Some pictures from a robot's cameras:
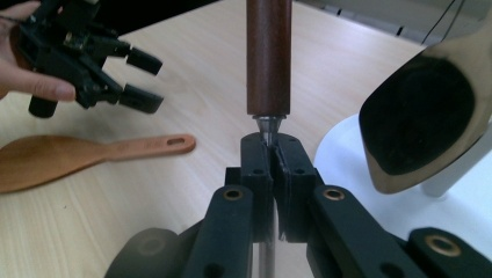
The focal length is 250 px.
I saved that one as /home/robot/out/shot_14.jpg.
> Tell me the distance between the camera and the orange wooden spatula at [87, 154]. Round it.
About 0.27 metres
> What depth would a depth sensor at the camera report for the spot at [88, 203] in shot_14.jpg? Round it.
About 0.24 metres
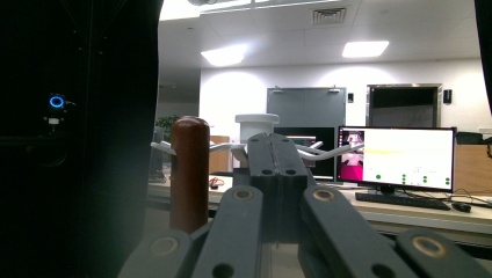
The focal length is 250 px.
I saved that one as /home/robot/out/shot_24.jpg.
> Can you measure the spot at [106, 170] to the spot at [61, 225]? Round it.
About 0.37 metres
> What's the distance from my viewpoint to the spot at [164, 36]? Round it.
About 3.77 metres
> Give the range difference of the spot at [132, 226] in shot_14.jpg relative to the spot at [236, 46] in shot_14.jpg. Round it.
About -0.20 metres
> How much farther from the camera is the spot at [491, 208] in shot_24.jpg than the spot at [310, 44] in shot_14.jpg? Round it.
0.86 metres
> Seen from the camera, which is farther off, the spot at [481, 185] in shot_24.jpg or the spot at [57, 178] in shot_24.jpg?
The spot at [481, 185] in shot_24.jpg
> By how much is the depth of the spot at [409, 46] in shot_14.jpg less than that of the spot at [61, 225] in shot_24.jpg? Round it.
0.89 metres
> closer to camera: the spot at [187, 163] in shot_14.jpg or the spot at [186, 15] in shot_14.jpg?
The spot at [187, 163] in shot_14.jpg
